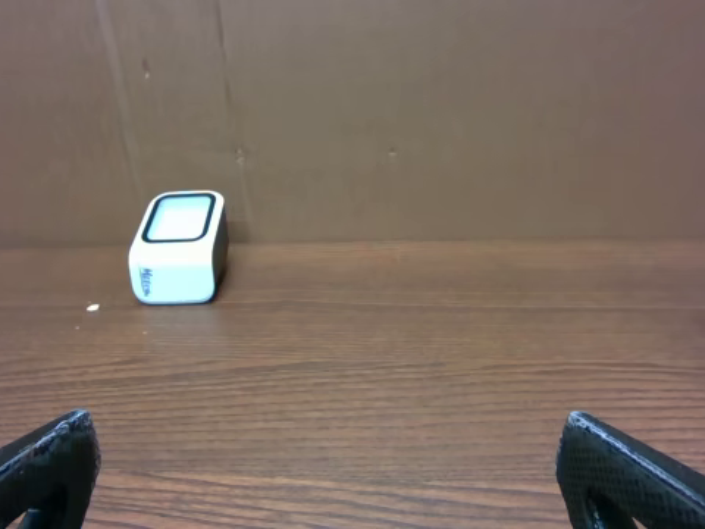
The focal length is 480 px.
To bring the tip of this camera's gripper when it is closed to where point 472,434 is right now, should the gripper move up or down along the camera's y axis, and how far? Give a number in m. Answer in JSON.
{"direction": "down", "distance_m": 0.082}

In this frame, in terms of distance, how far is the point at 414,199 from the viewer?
2.013 feet

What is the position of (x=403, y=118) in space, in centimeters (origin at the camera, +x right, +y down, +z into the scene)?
(6.0, -17.5, 57.3)

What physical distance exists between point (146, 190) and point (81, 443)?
597 millimetres

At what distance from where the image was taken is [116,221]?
64.4cm

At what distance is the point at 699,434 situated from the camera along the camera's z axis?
32.9 centimetres

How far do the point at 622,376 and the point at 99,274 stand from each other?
567 millimetres

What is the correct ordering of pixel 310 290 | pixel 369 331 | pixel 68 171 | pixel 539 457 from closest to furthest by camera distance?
pixel 539 457 < pixel 369 331 < pixel 310 290 < pixel 68 171

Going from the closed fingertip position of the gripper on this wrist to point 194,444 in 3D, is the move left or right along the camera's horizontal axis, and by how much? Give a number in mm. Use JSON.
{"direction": "left", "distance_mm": 105}

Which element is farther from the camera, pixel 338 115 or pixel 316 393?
pixel 338 115

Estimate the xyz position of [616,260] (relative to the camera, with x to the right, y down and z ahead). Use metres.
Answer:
(0.301, -0.004, 0.562)

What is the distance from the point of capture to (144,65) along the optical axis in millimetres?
557

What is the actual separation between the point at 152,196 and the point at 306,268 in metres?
0.24

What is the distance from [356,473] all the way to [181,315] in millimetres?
267

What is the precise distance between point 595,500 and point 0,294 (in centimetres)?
63.9

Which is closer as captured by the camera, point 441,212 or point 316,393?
point 316,393

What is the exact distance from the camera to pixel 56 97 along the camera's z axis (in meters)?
0.58

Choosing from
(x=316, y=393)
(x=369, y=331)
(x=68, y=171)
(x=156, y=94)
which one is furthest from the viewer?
(x=68, y=171)

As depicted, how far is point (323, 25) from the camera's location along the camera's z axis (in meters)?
0.53

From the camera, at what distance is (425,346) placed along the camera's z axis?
1.400ft

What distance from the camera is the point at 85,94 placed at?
57.5cm

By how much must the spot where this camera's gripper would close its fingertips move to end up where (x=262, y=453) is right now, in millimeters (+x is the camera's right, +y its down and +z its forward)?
(-56, 93, 225)

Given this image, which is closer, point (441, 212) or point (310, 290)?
point (310, 290)

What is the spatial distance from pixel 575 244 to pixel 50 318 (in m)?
0.61

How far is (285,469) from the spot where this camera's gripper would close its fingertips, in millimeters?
238

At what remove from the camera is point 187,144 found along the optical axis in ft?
1.95

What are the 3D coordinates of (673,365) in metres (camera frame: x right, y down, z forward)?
(0.256, 0.080, 0.394)
